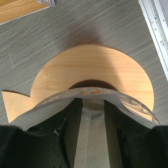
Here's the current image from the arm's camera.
From the lens, the dripper located at (92, 108) is about five inches away.
